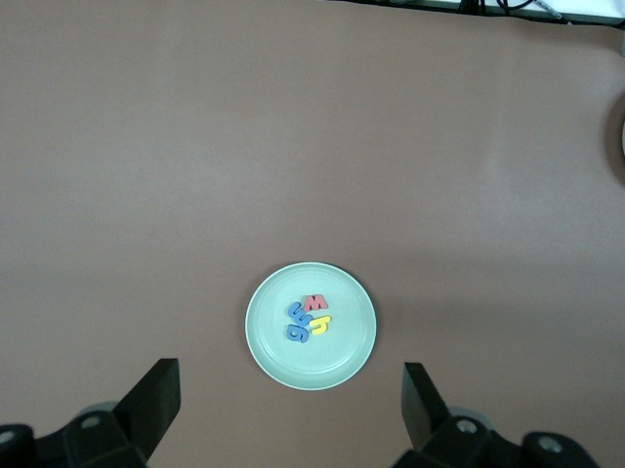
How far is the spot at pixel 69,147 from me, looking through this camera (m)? 0.589 m.
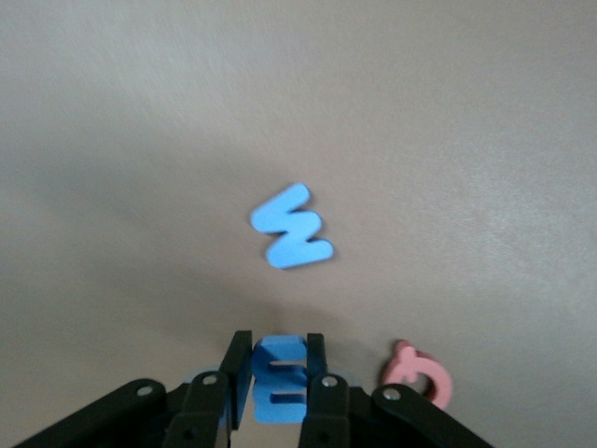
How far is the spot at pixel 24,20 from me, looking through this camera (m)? 0.185 m.
